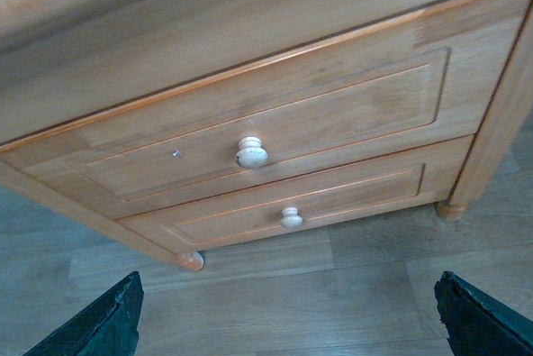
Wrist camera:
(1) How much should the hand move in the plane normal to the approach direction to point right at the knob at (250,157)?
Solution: Left by 10 mm, then down by 39 mm.
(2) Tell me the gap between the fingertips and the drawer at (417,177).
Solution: 320 mm.
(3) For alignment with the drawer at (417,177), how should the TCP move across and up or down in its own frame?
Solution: Right by 163 mm, then down by 96 mm.
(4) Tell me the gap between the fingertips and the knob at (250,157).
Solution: 181 mm.
